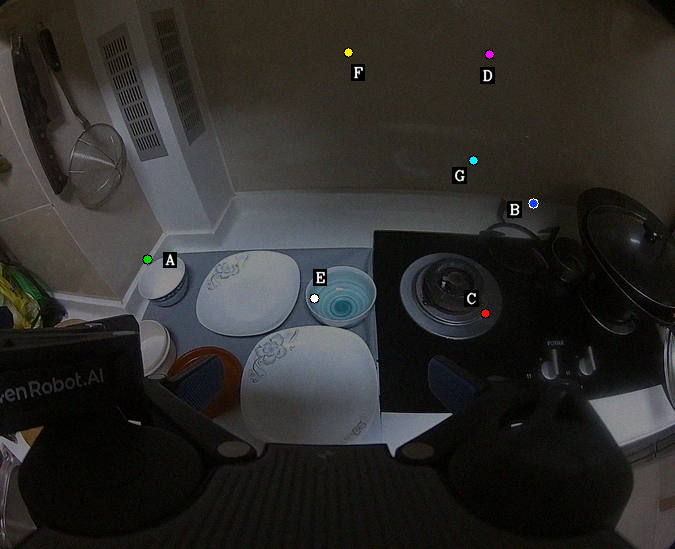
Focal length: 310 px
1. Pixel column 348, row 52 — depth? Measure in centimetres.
About 48.4 centimeters.
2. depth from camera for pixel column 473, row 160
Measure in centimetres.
About 62.8 centimeters.
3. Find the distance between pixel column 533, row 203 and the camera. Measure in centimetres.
About 66.8 centimeters.
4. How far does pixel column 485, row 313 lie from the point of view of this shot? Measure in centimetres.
About 53.7 centimeters.
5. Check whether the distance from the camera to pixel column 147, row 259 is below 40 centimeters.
No.
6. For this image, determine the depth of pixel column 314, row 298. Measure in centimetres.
About 57.1 centimeters.
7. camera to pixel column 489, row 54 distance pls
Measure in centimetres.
About 43.0 centimeters.
